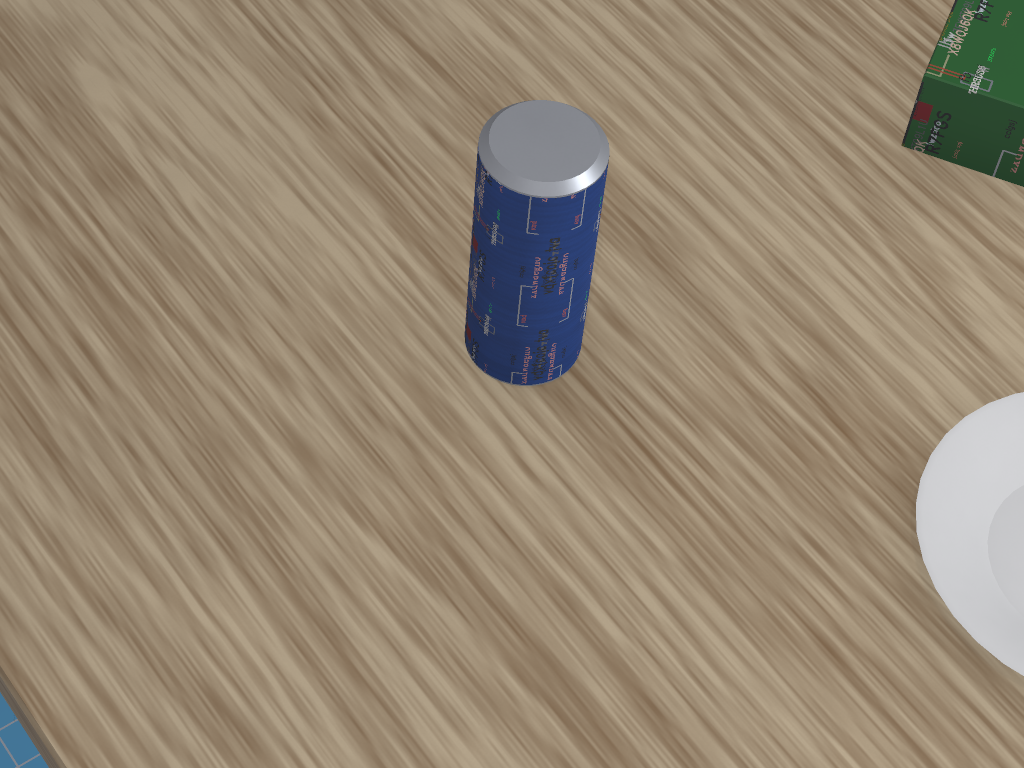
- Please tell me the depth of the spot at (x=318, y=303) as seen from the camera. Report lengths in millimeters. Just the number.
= 905
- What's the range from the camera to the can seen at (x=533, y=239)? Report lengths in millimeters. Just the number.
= 799
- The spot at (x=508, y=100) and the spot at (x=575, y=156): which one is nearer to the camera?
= spot at (x=575, y=156)
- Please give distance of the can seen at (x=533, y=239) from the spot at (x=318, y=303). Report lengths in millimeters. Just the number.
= 145
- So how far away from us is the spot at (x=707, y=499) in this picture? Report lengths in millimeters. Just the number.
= 854
